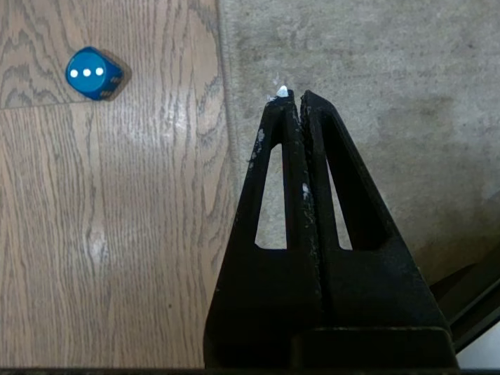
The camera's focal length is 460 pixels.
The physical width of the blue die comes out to 59 millimeters.
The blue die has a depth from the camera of 516 millimeters.
